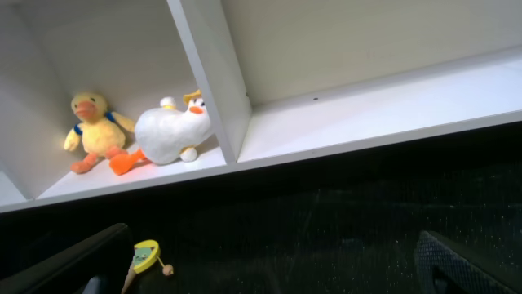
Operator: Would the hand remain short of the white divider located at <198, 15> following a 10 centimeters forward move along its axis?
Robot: Yep
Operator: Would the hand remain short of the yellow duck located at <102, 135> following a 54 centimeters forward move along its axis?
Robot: Nope
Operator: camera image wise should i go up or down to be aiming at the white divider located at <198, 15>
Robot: up
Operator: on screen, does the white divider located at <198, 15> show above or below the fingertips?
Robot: Above
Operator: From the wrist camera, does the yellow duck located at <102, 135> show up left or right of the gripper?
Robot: left
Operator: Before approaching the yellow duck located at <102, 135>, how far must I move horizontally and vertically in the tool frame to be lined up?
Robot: Left by 26.3 centimeters, then down by 11.2 centimeters
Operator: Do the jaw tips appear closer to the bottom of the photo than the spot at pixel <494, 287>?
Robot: Nope
